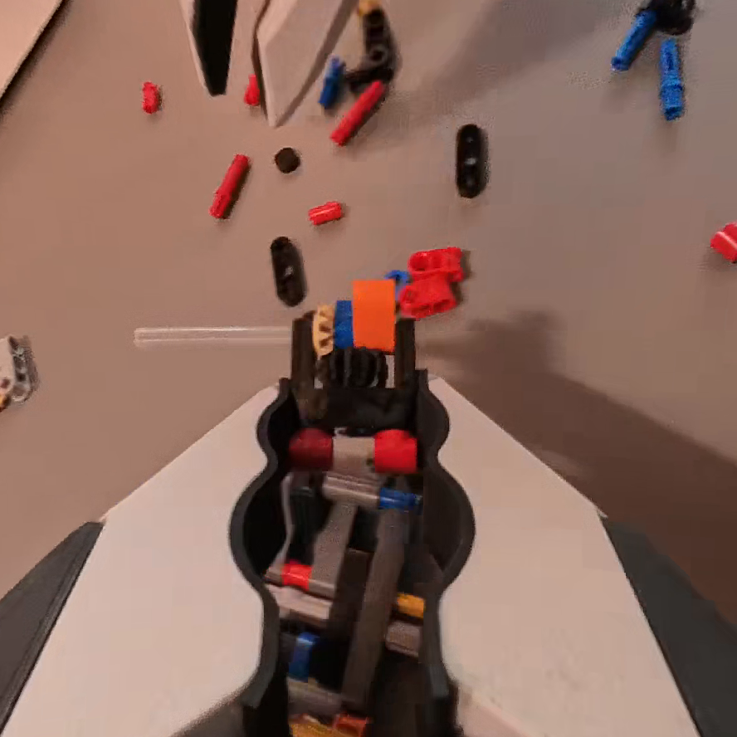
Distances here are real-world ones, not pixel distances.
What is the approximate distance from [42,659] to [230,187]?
186 mm

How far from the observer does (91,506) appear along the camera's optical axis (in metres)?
0.203

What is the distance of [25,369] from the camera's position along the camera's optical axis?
22.8 cm

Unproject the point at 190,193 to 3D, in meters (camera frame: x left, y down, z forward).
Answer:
(0.063, -0.059, 0.242)

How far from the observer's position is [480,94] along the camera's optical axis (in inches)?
8.91

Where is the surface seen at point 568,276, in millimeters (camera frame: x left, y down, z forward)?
(-56, -24, 195)

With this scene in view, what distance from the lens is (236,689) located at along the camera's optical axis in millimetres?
66

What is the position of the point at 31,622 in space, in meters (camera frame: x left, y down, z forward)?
(0.040, 0.030, 0.074)

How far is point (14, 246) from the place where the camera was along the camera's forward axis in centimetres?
25.4

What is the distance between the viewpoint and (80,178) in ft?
0.847

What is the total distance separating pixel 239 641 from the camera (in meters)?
0.072

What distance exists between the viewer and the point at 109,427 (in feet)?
0.699

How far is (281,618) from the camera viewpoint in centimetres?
16.6
